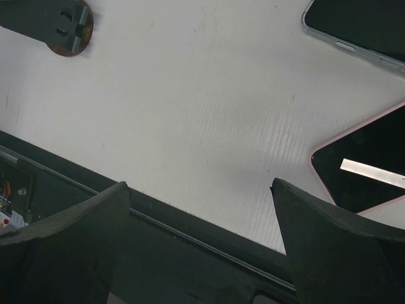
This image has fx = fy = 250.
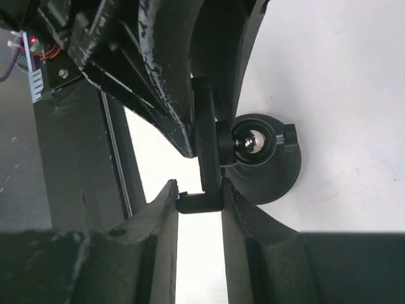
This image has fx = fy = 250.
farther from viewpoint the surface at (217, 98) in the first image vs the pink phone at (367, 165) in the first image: the surface at (217, 98) in the first image
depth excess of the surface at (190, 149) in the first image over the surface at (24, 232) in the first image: 0.23 meters
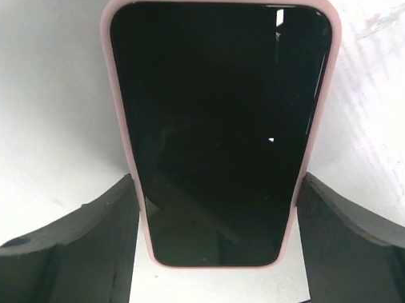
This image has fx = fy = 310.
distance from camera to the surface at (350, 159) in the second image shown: 0.28 meters
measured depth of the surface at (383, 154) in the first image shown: 0.22 meters
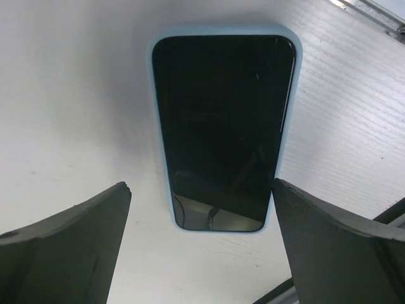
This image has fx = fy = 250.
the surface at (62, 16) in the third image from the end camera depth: 0.10 meters
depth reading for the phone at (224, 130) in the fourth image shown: 0.14 meters
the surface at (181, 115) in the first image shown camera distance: 0.31 meters
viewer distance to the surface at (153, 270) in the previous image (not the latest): 0.21 meters
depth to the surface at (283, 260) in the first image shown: 0.27 meters
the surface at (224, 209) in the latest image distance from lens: 0.18 meters
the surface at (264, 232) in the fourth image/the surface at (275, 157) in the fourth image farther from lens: the surface at (264, 232) in the fourth image
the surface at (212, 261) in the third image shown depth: 0.17 meters
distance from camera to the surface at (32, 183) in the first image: 0.43 meters
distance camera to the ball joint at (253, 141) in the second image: 0.14 meters
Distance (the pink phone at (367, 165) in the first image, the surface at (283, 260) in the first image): 0.13 meters
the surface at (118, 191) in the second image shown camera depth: 0.36 meters
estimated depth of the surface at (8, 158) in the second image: 0.42 meters
